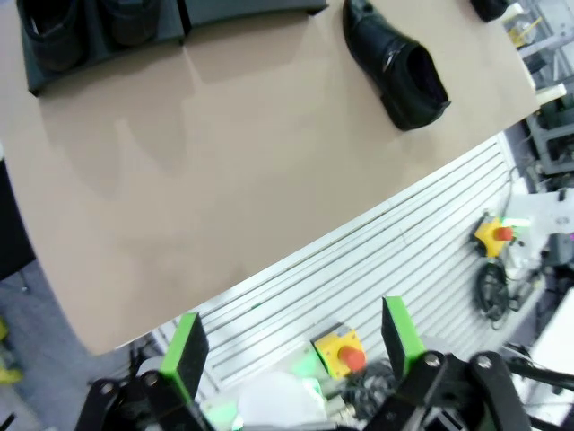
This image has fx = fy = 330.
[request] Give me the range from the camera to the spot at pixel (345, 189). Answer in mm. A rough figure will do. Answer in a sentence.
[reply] The depth of the spot at pixel (345, 189) is 482 mm.
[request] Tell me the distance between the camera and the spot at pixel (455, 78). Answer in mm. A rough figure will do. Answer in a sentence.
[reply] From the viewpoint of this photo, the spot at pixel (455, 78) is 587 mm away.
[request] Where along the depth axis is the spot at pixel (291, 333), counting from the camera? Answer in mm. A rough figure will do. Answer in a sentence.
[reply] From where the picture was taken, the spot at pixel (291, 333) is about 587 mm away.
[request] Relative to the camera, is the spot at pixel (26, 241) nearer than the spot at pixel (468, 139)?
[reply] No
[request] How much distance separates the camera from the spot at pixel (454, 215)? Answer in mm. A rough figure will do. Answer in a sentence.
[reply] The spot at pixel (454, 215) appears at a camera distance of 733 mm.
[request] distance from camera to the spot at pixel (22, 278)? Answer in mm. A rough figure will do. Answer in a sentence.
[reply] The image puts the spot at pixel (22, 278) at a depth of 1004 mm.
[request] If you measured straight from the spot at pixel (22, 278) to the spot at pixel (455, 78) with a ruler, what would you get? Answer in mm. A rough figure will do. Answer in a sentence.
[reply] The spot at pixel (455, 78) lies at a distance from the spot at pixel (22, 278) of about 1603 mm.
